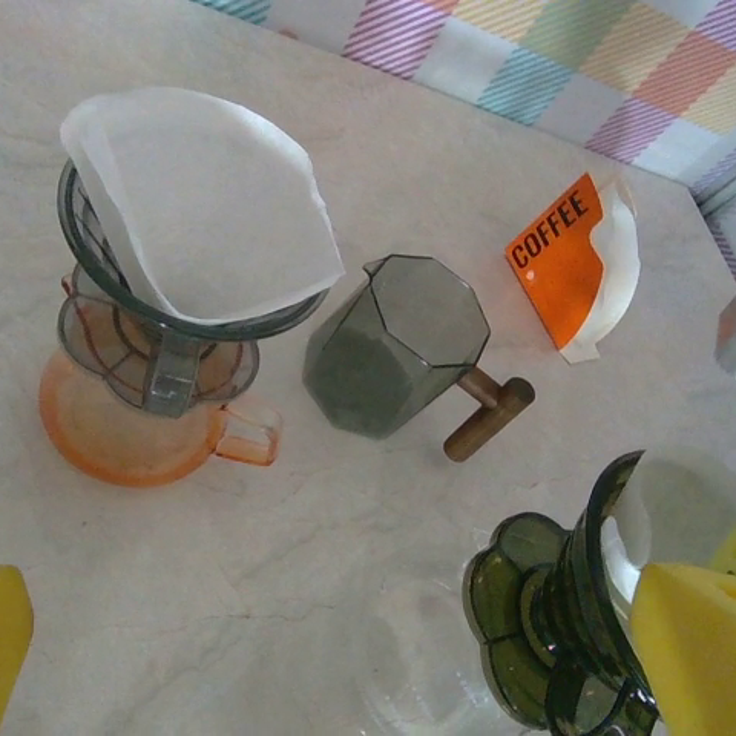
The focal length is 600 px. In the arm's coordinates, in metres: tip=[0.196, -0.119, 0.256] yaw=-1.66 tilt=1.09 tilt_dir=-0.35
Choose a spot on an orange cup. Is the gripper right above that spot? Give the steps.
Orange cup: pixel (135, 437)
Spot straight below the gripper: (101, 706)
Gap right in the image ~ -0.006 m, after correcting for the viewing angle (in raw pixels, the point is right of the landing spot)
Gap up in the image ~ 0.134 m
Image right, in the arm's axes = (cos(yaw), sin(yaw)) = (cos(-1.66), sin(-1.66)) = (-0.089, -0.996)
Image up, in the arm's axes = (-sin(yaw), cos(yaw)) = (0.996, -0.089)
Move = gap right * image right + gap up * image up = -0.006 * (-0.089, -0.996) + 0.134 * (0.996, -0.089) = (0.134, -0.006) m
Target = tip + move = (0.196, -0.119) + (0.134, -0.006) = (0.330, -0.125) m
Length of the move = sqrt(0.134**2 + (-0.006)**2) = 0.134 m
Lined up (within 0.02 m)? 0.134 >= 0.02, so no
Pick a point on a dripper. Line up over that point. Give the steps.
Dripper: pixel (557, 621)
Spot straight below the gripper: (101, 706)
Gap right in the image ~ 0.141 m
Gap up in the image ~ 0.021 m
Image right, in the arm's axes = (cos(yaw), sin(yaw)) = (cos(-1.66), sin(-1.66)) = (-0.089, -0.996)
Image up, in the arm's axes = (-sin(yaw), cos(yaw)) = (0.996, -0.089)
Move = gap right * image right + gap up * image up = 0.141 * (-0.089, -0.996) + 0.021 * (0.996, -0.089) = (0.008, -0.142) m
Target = tip + move = (0.196, -0.119) + (0.008, -0.142) = (0.204, -0.261) m
Length of the move = sqrt(0.008**2 + (-0.142)**2) = 0.142 m
Lined up to begin with (within 0.02 m)? 0.142 >= 0.02, so no
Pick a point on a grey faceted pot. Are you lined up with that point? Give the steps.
Grey faceted pot: pixel (396, 345)
Spot straight below the gripper: (101, 706)
Gap right in the image ~ 0.114 m
Gap up in the image ~ 0.173 m
Image right, in the arm's axes = (cos(yaw), sin(yaw)) = (cos(-1.66), sin(-1.66)) = (-0.089, -0.996)
Image up, in the arm's axes = (-sin(yaw), cos(yaw)) = (0.996, -0.089)
Move = gap right * image right + gap up * image up = 0.114 * (-0.089, -0.996) + 0.173 * (0.996, -0.089) = (0.162, -0.129) m
Target = tip + move = (0.196, -0.119) + (0.162, -0.129) = (0.358, -0.248) m
Length of the move = sqrt(0.162**2 + (-0.129)**2) = 0.207 m
Lined up (within 0.02 m)? 0.207 >= 0.02, so no
